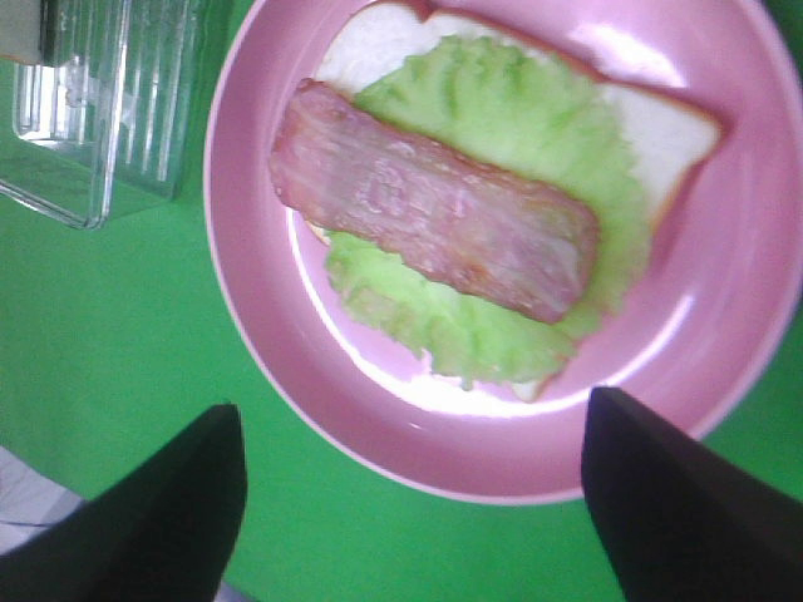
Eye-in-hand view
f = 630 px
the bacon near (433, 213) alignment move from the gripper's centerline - 0.013 metres right / 0.017 metres up.
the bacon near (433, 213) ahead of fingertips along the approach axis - 0.105 metres.
